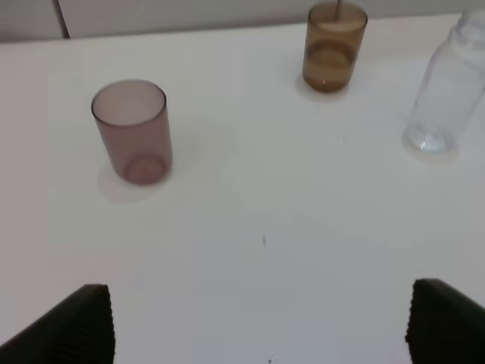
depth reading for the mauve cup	16in
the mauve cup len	4in
